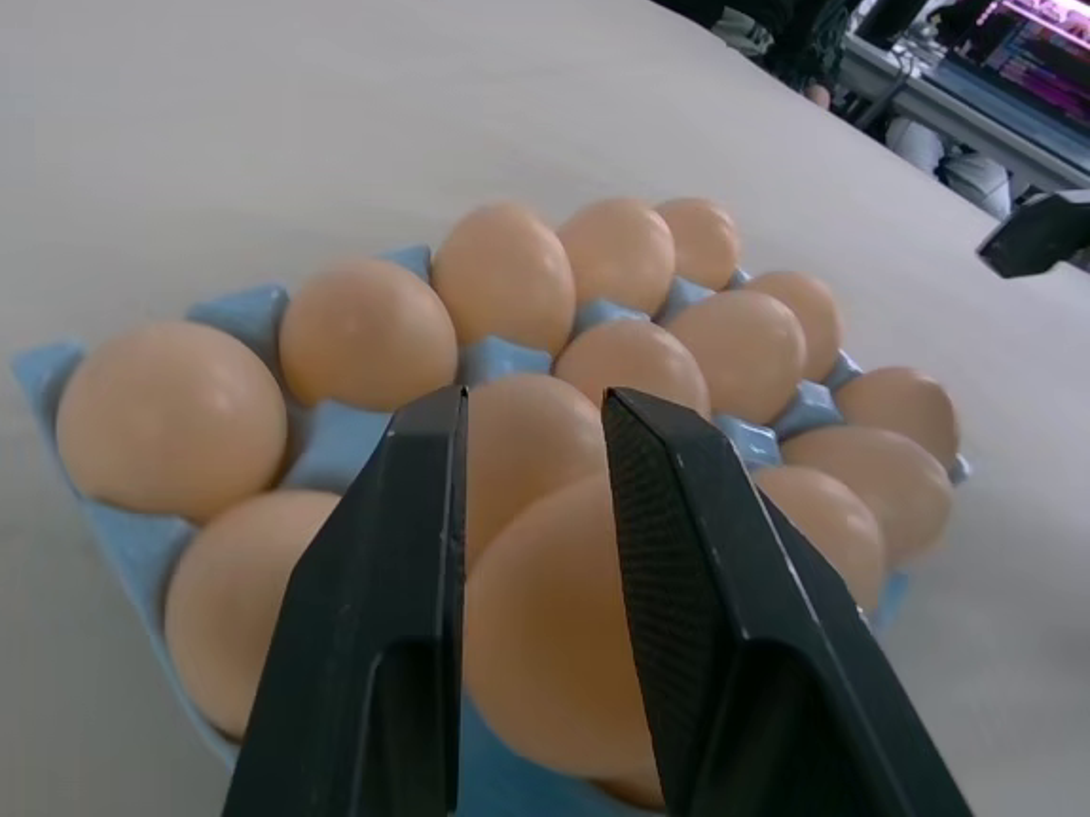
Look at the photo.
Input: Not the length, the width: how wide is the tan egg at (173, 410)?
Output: about 1.5 inches
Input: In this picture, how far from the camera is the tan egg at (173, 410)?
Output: about 5.1 inches
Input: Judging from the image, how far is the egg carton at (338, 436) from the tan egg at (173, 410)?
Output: about 1.2 inches
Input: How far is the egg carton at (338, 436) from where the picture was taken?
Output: about 5.8 inches
